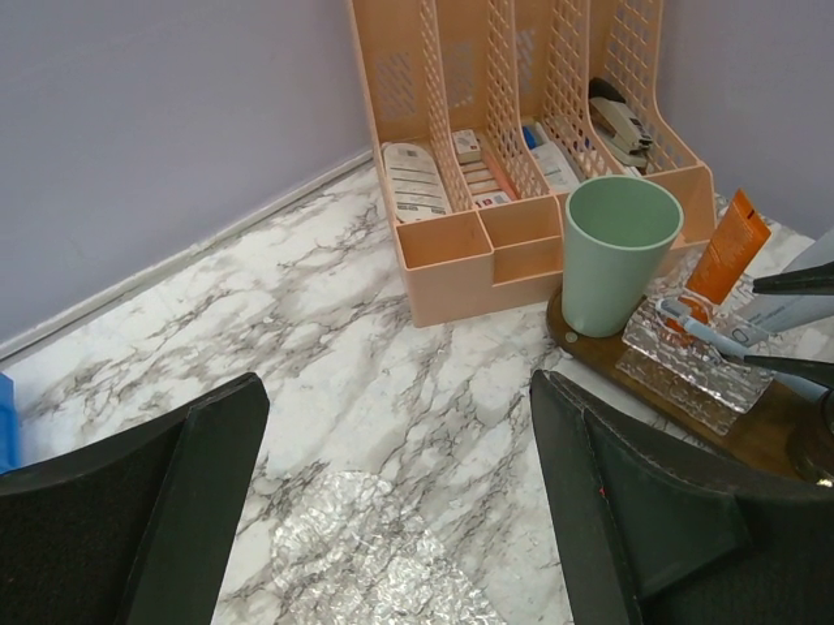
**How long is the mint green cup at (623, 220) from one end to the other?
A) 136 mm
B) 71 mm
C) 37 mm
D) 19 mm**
A

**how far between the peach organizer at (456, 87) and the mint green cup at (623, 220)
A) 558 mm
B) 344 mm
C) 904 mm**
B

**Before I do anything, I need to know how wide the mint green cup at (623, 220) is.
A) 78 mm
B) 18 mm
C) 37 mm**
A

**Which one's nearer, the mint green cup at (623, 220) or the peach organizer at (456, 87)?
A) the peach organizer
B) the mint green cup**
B

